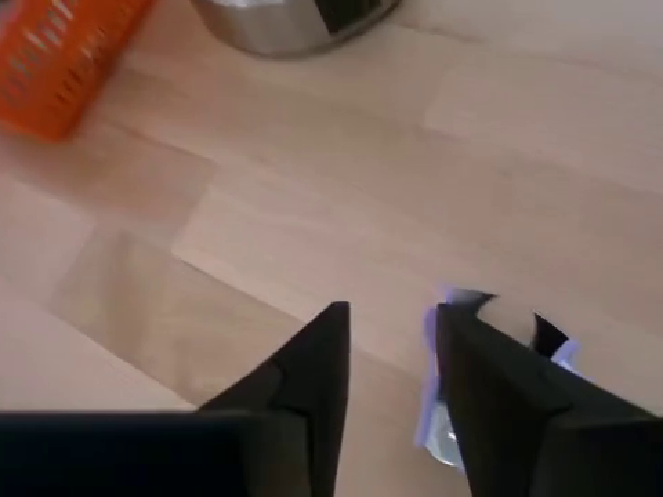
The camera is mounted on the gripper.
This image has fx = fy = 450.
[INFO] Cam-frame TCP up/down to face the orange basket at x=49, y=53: up
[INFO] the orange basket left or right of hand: left
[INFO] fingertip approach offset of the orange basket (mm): 133
